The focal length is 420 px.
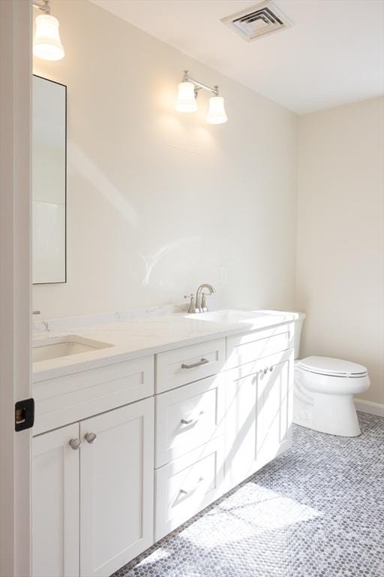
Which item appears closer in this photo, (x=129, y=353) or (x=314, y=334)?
(x=129, y=353)

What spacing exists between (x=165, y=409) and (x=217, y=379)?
0.34 m

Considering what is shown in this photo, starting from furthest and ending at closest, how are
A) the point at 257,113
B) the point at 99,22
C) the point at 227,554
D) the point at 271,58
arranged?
the point at 257,113 > the point at 271,58 > the point at 99,22 > the point at 227,554

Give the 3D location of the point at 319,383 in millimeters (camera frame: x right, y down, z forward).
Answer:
(858, 636, 2848)

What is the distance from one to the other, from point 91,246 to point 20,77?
4.16 ft

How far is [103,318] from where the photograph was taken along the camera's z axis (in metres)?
2.06

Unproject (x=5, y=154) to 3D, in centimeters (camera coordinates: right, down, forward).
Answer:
(-33, -24, 75)

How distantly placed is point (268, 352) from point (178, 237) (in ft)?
2.76

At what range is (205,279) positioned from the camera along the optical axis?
2.69 meters

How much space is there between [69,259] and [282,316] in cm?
116

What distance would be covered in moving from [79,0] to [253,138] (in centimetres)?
148

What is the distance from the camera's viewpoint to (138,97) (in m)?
2.21

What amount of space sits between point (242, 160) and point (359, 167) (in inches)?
38.7

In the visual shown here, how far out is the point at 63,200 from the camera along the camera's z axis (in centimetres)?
188

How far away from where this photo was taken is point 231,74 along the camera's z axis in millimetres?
2756

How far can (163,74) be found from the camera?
2.33m

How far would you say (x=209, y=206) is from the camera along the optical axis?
8.86 ft

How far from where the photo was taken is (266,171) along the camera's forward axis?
319 cm

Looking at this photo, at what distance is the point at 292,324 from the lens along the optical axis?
2420 millimetres

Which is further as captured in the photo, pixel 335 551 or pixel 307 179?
pixel 307 179

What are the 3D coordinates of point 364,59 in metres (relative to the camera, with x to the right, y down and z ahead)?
(1.04, -1.38, 2.56)

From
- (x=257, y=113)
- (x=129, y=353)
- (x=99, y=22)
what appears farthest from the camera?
(x=257, y=113)

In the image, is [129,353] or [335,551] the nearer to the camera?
[129,353]
